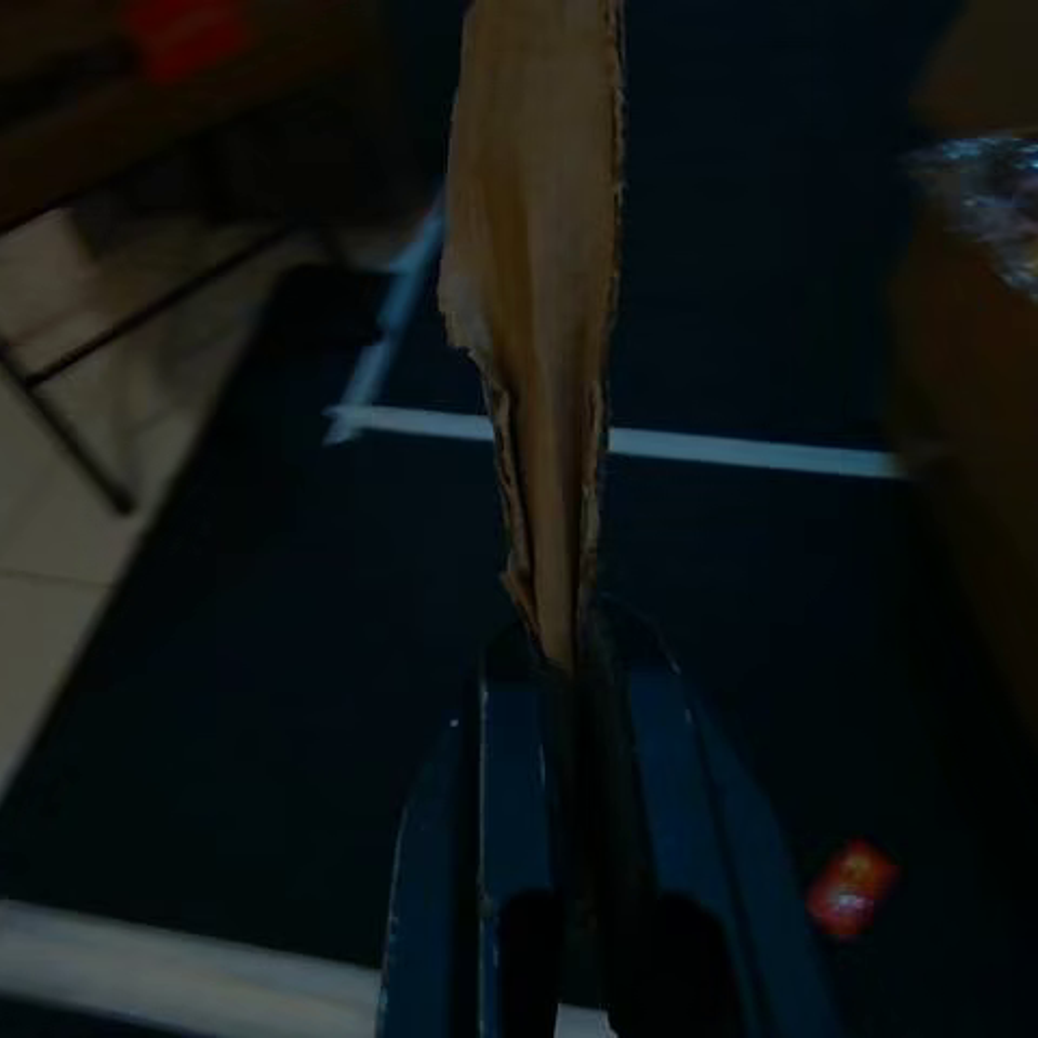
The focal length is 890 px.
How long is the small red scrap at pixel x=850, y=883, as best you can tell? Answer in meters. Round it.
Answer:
0.08
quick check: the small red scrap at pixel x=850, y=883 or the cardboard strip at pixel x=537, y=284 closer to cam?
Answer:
cardboard strip
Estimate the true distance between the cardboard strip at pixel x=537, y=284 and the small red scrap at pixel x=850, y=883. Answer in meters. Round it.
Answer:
0.74
